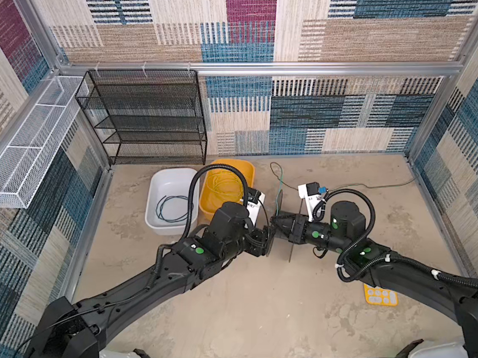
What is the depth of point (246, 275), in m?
0.94
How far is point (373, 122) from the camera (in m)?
1.18
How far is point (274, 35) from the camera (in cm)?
92.1
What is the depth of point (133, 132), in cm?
116.2
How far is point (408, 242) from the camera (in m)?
1.00
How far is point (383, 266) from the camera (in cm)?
59.8
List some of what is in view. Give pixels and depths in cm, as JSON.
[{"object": "white wire mesh basket", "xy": [12, 180], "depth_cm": 71.6}, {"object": "black wire shelf rack", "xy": [142, 116], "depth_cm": 112.3}]
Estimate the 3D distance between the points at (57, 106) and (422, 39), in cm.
107.1
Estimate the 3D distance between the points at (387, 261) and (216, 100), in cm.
75.5
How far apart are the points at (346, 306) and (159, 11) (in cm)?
94.4
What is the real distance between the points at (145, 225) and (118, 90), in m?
0.45
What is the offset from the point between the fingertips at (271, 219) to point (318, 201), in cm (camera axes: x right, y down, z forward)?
10.6, -4.6, -5.7
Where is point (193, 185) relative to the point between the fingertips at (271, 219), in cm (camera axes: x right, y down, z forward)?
-17.0, -8.3, -15.9
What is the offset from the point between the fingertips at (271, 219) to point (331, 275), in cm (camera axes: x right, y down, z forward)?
18.5, 17.7, 12.7
